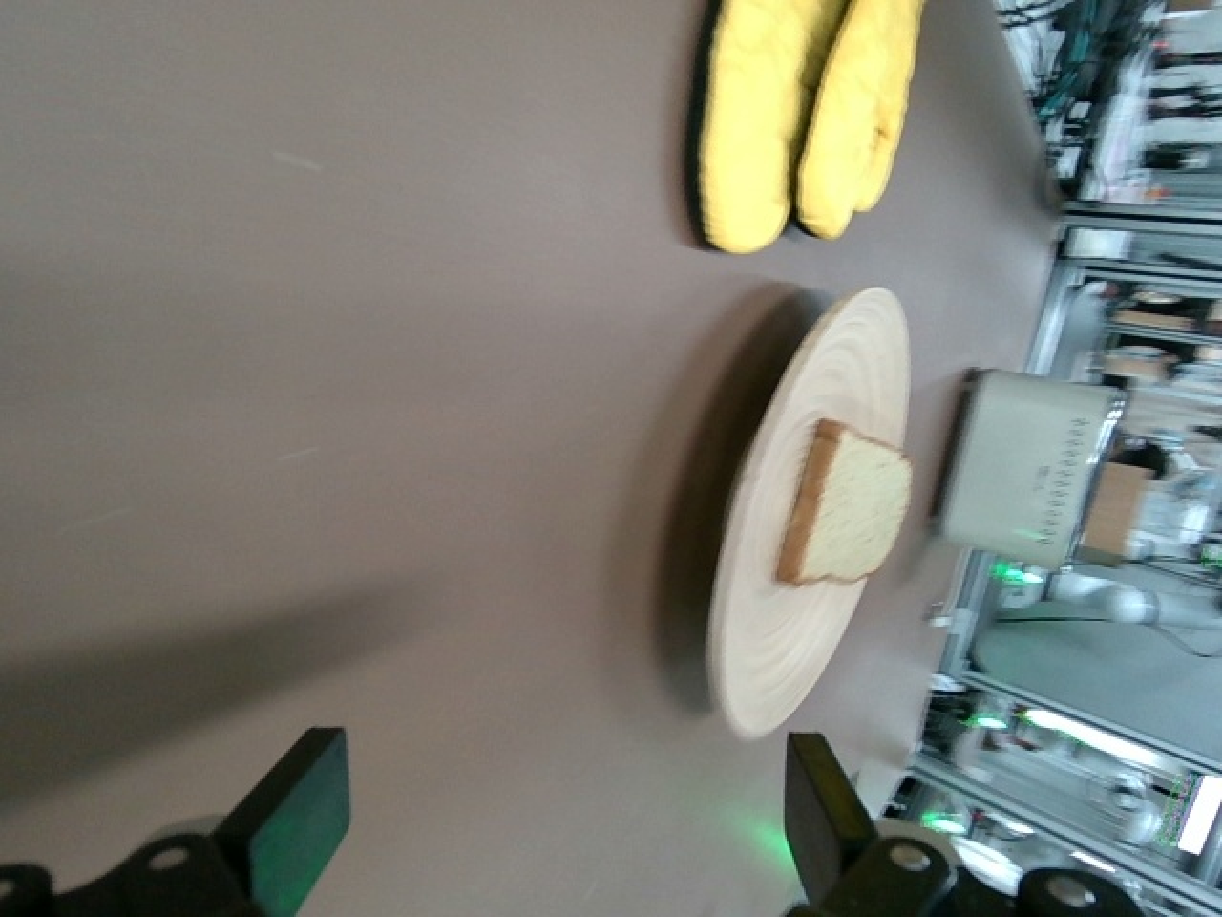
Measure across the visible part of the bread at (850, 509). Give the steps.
Physical span ~ 9.5 cm
Edge pixels: (830, 580), (870, 439)
Span in pixels = sqrt((870 - 830)**2 + (580 - 439)**2) = 147 px
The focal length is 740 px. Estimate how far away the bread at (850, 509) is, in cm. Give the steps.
Distance = focal length * physical span / span in pixels = 740 * 9.5 / 147 = 47.8 cm
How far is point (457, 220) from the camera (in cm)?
21.2
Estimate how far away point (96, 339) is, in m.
0.14
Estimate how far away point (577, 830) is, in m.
0.37
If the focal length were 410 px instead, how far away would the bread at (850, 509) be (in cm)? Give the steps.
Distance = focal length * physical span / span in pixels = 410 * 9.5 / 147 = 26.5 cm
